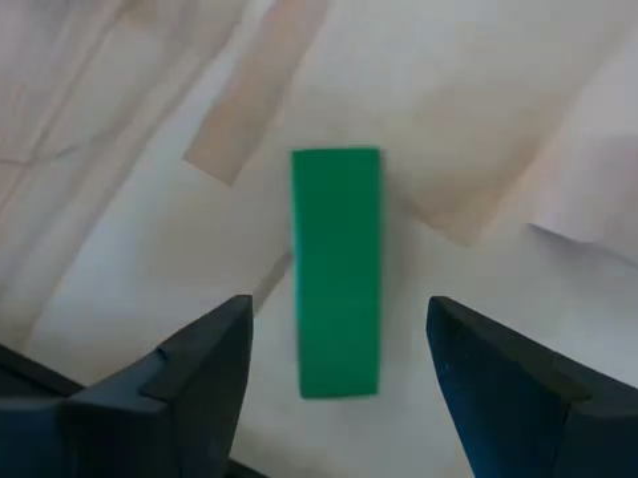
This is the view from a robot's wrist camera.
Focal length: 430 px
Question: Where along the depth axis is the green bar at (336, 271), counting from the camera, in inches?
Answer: Roughly 4.7 inches.

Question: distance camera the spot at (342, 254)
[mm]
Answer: The depth is 120 millimetres.

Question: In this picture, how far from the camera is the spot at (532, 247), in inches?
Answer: Estimated at 5.5 inches.

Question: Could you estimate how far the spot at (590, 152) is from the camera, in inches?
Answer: That's 5.2 inches.

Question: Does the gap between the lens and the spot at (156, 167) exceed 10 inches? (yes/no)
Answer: no

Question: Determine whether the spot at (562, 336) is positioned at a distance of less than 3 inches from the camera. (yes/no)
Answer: no

